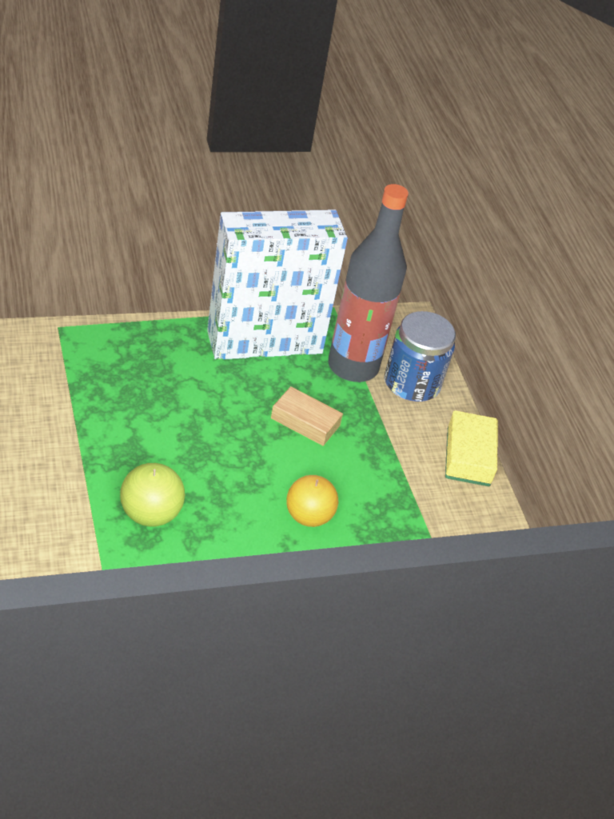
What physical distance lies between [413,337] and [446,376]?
0.446ft

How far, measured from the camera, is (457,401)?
5.295ft

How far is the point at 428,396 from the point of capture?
1591 millimetres

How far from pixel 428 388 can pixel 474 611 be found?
857mm

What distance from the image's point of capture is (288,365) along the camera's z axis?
1.609m

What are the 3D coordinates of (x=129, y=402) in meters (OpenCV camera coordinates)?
(-0.238, -0.009, 1.515)

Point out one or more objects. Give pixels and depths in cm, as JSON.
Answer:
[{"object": "bottle", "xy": [370, 294], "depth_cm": 149.2}, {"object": "sponge", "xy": [472, 449], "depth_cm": 150.1}]

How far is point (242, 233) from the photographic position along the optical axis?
1.460 m

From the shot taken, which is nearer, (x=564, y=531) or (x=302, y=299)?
(x=564, y=531)

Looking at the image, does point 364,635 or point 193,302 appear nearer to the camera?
point 364,635

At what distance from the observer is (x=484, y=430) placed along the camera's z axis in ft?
5.013

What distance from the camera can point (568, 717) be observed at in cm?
89.3

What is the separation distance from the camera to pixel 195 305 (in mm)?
2717

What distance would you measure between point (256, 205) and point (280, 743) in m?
2.353

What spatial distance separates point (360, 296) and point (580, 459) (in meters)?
1.214

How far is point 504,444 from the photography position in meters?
2.550

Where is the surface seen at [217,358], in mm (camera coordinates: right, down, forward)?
(-127, -71, 1595)

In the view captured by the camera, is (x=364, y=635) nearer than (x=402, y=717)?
Yes
